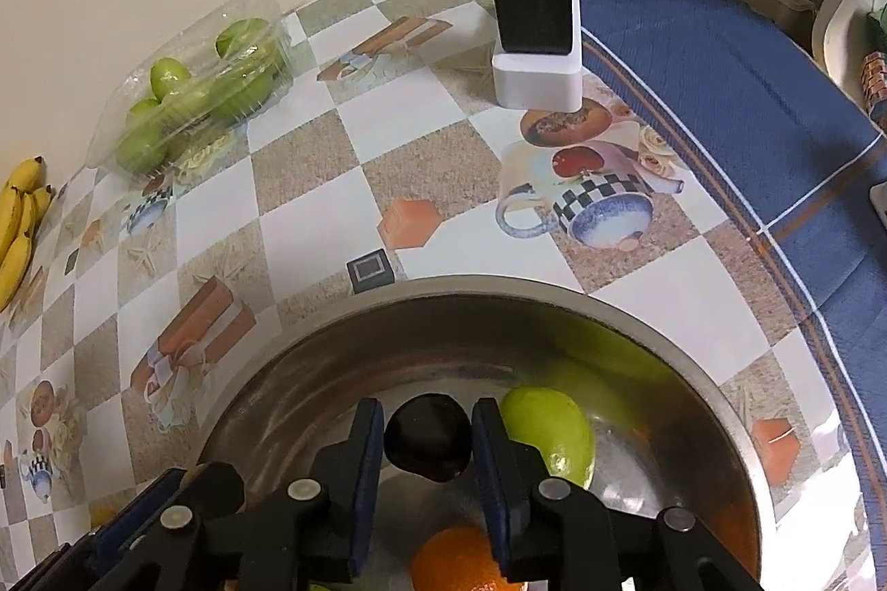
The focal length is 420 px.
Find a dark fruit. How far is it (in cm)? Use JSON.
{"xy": [428, 439], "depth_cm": 12.0}
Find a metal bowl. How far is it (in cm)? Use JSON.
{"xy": [644, 392], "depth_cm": 12.9}
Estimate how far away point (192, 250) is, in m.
0.23
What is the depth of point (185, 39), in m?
0.28
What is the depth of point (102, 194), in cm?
30.6
